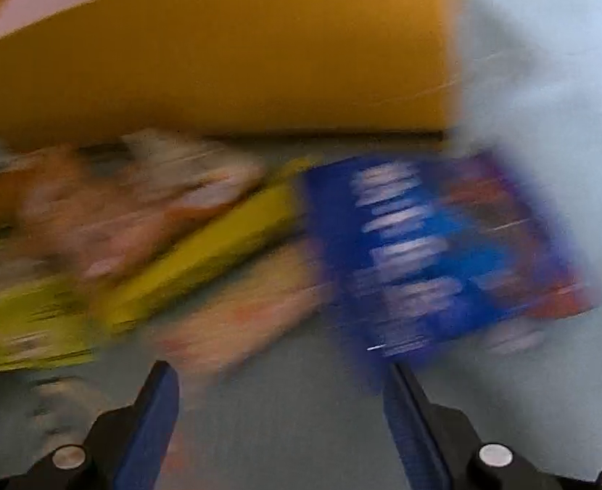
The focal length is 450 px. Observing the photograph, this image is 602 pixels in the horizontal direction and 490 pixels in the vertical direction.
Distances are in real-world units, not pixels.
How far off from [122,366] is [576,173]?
24.6 cm

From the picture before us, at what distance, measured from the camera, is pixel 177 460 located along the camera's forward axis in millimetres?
180

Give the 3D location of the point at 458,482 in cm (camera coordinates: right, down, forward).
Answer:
(2.9, 4.3, 6.9)

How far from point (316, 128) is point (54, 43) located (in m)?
0.146

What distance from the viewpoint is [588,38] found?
0.225 m

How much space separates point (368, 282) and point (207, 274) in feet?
0.299

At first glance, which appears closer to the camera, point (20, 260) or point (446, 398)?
point (446, 398)

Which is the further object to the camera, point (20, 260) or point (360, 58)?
point (20, 260)

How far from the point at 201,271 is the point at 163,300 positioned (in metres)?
0.025

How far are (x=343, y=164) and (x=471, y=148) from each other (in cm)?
7.7

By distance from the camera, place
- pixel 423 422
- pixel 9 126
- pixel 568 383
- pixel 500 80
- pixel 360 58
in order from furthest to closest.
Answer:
pixel 9 126, pixel 500 80, pixel 360 58, pixel 568 383, pixel 423 422

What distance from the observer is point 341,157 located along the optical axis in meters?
0.228

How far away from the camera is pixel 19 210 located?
0.224 m

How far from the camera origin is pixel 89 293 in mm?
201

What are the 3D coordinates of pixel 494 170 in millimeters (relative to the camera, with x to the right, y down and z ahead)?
(83, -32, 177)

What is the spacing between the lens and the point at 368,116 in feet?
0.695

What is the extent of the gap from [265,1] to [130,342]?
0.174 meters

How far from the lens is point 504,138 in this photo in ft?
0.677

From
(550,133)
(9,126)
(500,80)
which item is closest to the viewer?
(550,133)

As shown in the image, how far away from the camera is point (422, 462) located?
82mm

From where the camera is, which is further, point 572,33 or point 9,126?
point 9,126

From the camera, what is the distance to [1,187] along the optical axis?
0.232 metres

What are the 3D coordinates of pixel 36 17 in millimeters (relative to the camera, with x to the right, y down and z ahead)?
(-227, -201, 302)
